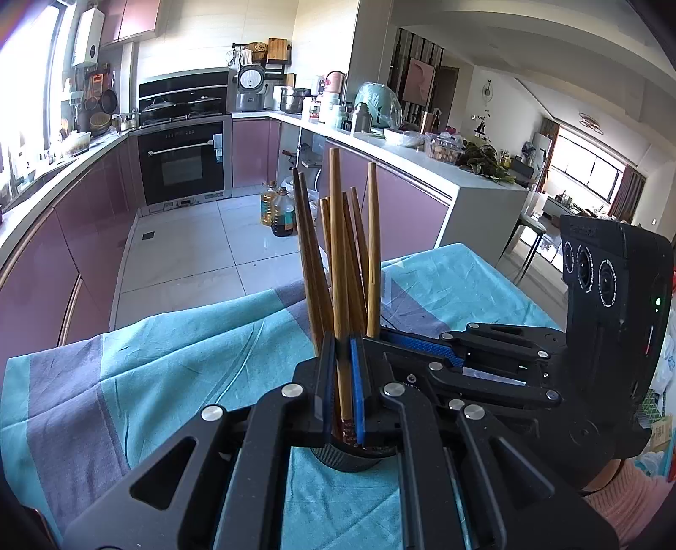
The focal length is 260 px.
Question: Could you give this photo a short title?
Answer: Gripper and Chopsticks in a Kitchen

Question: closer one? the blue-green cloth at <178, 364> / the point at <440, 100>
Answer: The blue-green cloth at <178, 364>.

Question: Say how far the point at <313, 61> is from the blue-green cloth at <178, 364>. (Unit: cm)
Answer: 232 cm.

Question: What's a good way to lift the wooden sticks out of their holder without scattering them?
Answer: Grip one near its upper end and pull straight up

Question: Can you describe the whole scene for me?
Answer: A black gripper reaches over a table covered with a teal and grey-purple striped cloth, around a bunch of wooden sticks standing in a dark holder. Behind it is a bright kitchen with glossy purple cabinets, a built-in black oven and pale floor tiles. A white counter crowded with kitchen items runs along the right, with a window beyond it.

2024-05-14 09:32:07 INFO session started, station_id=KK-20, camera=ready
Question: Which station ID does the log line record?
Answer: KK-20

